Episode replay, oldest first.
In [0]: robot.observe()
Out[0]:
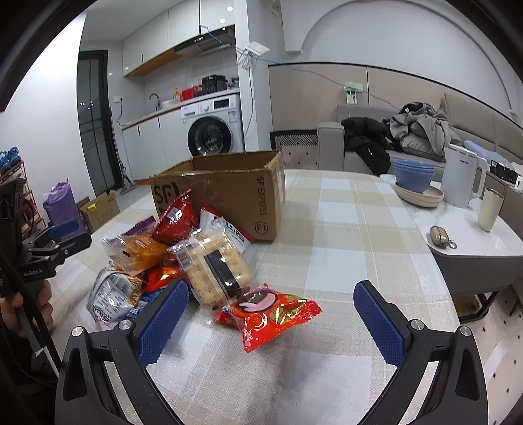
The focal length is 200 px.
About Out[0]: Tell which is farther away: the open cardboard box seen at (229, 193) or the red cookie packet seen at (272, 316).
the open cardboard box

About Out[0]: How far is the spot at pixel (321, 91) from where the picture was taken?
220.7 cm

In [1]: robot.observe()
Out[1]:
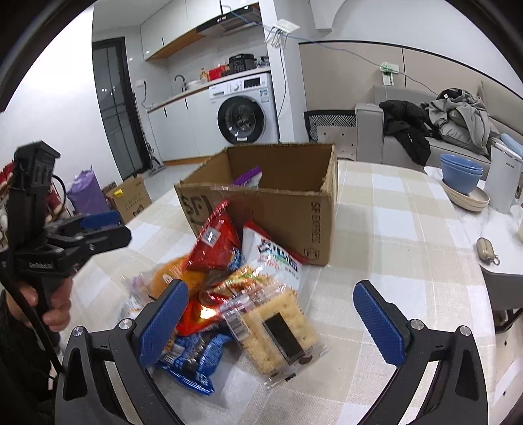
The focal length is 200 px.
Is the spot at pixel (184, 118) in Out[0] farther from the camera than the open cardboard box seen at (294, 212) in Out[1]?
yes

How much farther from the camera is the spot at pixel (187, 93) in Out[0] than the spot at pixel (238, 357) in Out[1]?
196.3 cm

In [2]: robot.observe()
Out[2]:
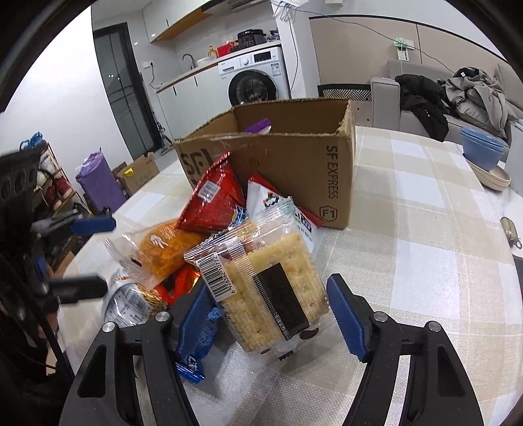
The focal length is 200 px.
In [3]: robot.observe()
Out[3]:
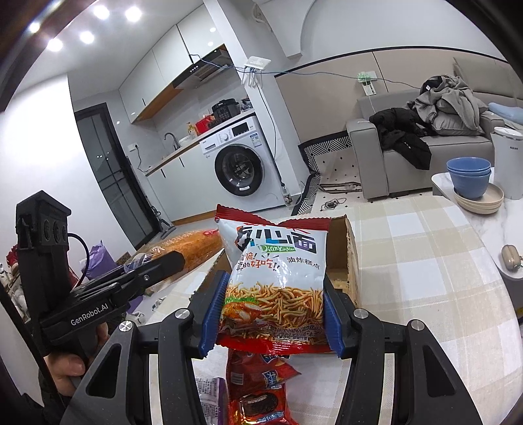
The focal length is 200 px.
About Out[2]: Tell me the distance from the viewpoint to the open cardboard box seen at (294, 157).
17.0 cm

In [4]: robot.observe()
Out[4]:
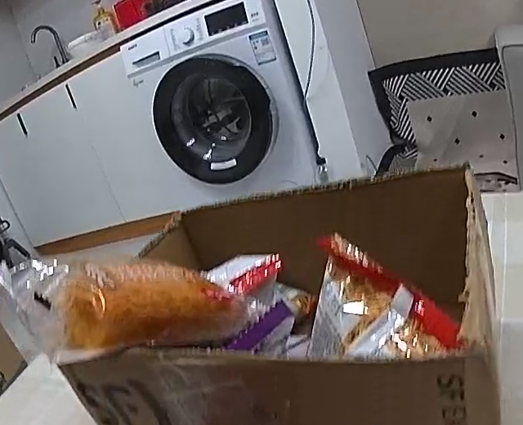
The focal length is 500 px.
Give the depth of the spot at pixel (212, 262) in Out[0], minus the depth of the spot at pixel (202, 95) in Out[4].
-221.3 cm

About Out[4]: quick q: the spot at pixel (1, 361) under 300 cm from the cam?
yes

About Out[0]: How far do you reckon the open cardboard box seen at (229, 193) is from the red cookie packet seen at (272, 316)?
17.6 cm

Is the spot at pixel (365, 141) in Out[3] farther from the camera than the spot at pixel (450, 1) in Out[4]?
no

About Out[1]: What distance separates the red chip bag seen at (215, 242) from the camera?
21.4 cm

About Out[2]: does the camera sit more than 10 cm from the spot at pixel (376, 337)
no

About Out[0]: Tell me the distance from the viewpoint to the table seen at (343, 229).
32.1 cm

